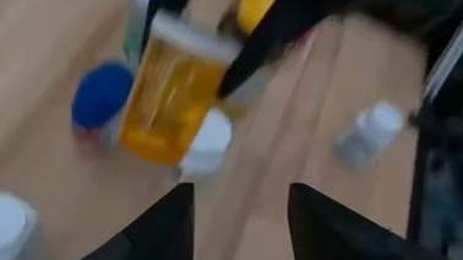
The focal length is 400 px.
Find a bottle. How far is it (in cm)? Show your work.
Pixel: (188, 57)
Edges: (147, 157), (198, 29)
Apparent span = √((198 - 147)² + (157 - 29)²) = 138 px
Real span ≈ 6.8 cm
Depth = focal length · real span / apparent span = 400 · 6.8 / 138 = 19.7 cm
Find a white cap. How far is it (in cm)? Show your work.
Pixel: (201, 162)
Edges: (195, 173), (226, 116)
Apparent span = √((226 - 195)² + (173 - 116)²) = 65 px
Real span ≈ 5.6 cm
Depth = focal length · real span / apparent span = 400 · 5.6 / 65 = 34.5 cm
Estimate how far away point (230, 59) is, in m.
0.187
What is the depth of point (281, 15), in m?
0.180
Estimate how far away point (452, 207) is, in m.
1.104
